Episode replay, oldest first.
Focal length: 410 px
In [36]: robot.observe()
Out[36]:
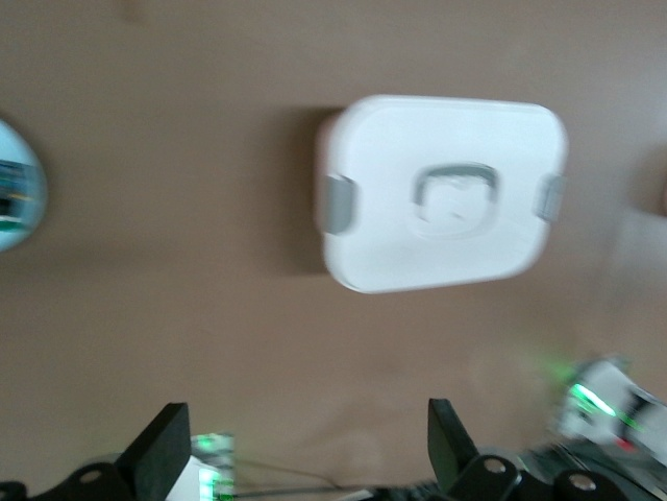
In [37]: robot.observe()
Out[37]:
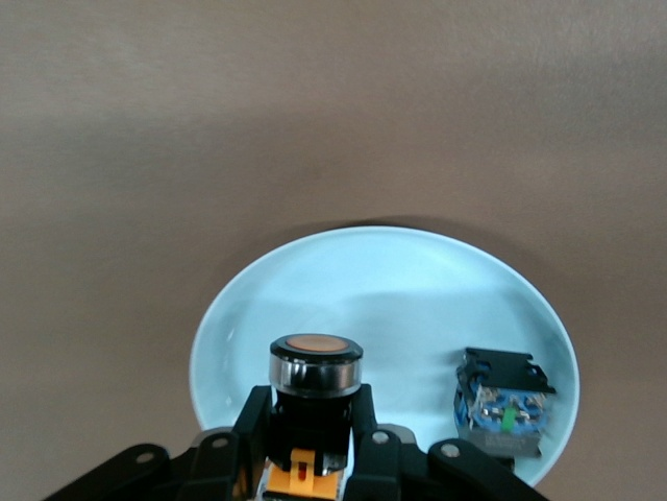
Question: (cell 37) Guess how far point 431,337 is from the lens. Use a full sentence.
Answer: The estimated depth of point 431,337 from the camera is 19.9 centimeters.

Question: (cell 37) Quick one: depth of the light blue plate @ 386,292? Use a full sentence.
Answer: Judging by eye, the light blue plate @ 386,292 is 19.2 centimeters from the camera.

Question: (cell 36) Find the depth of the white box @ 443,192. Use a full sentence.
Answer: Seen from the camera, the white box @ 443,192 lies at a depth of 50.8 centimeters.

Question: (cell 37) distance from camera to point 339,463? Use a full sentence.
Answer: From where the picture was taken, point 339,463 is about 14.4 centimeters away.

